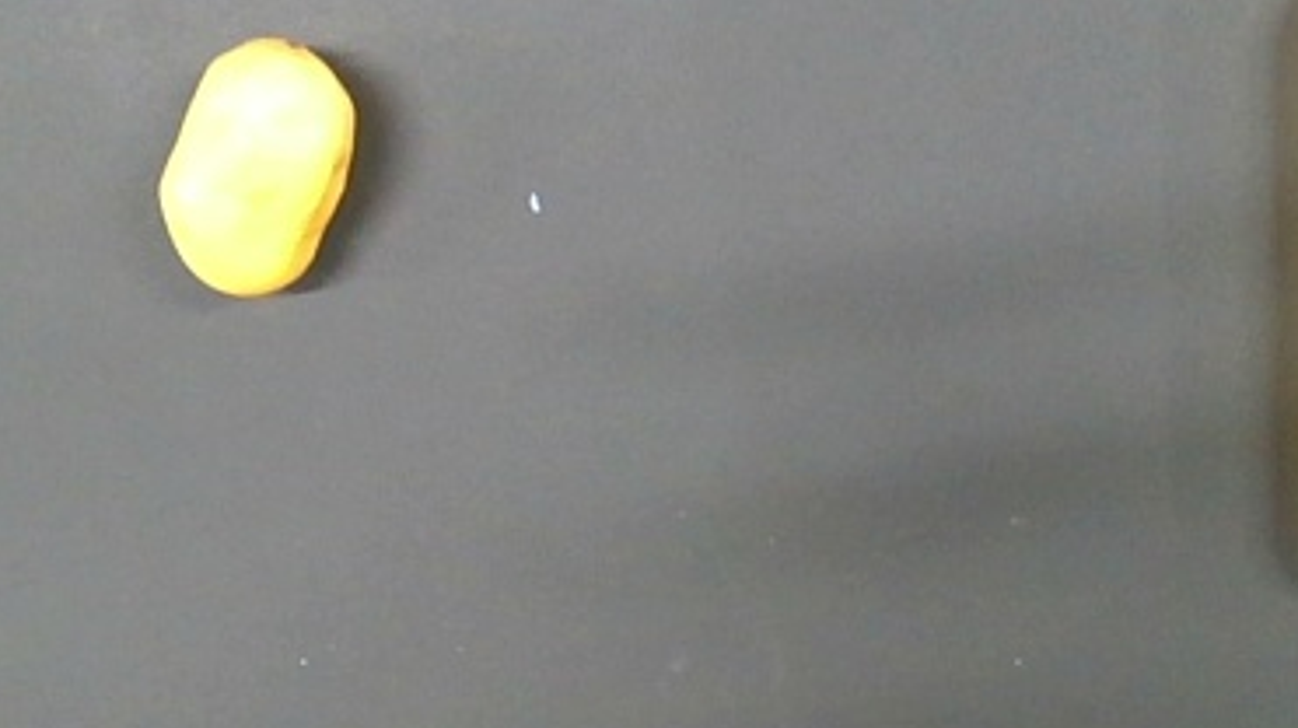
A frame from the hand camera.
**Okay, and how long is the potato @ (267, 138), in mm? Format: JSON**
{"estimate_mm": 91}

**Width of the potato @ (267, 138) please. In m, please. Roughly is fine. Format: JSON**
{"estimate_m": 0.06}

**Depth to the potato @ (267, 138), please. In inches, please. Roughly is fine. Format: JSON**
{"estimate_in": 18}

